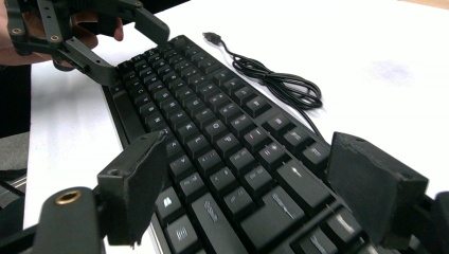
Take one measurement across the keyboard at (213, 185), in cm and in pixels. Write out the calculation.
Actual size ≈ 12.5 cm
Endpoints: (152, 224), (307, 127)
Apparent size = √((307 - 152)² + (224 - 127)²) = 183 px
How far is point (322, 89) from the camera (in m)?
0.223
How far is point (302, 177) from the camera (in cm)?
14.3
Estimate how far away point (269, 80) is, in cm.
23.4
